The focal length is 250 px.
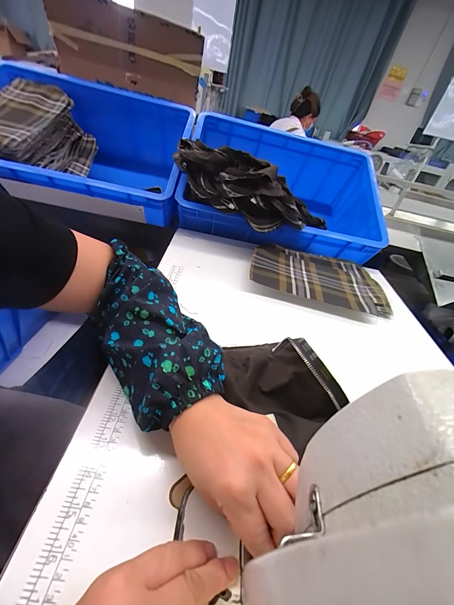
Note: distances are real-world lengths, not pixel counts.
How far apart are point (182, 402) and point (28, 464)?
0.22 m

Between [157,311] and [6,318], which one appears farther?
[6,318]

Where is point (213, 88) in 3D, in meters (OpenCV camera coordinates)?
(-0.071, -1.173, 1.391)

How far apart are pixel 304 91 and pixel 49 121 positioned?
1788 mm

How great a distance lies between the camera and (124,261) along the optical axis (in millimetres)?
318

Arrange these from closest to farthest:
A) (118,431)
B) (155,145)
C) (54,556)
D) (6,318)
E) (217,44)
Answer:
(54,556)
(118,431)
(6,318)
(155,145)
(217,44)

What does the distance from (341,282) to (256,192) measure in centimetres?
26.2

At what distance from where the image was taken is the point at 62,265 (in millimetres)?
303

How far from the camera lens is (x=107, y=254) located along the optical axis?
32.3 centimetres

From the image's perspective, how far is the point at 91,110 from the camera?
27.81 inches

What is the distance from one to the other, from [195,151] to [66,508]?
0.59 metres

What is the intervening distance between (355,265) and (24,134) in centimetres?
80.4

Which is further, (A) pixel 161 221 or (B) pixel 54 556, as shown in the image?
(A) pixel 161 221

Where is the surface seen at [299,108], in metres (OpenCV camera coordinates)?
(0.528, -1.407, 1.843)

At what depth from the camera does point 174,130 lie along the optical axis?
2.378 ft

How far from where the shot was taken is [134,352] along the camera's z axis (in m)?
0.25

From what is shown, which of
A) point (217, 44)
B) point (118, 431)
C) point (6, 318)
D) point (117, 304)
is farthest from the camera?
point (217, 44)

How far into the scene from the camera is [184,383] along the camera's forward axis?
0.24m

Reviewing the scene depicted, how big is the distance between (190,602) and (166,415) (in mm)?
115

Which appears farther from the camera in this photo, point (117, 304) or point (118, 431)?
point (117, 304)

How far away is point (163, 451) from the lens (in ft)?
0.82

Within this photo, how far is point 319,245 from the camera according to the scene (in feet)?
2.13

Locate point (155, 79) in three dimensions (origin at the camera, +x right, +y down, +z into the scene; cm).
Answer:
(-22.2, -69.2, 78.9)
